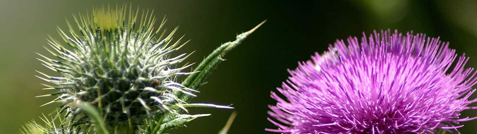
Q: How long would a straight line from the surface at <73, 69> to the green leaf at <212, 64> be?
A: Roughly 3 cm.
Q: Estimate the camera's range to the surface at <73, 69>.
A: Roughly 13 cm.
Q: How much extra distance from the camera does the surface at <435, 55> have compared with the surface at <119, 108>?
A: Roughly 2 cm.
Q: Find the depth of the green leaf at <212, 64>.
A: Roughly 14 cm.
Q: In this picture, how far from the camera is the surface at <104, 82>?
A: Roughly 13 cm.
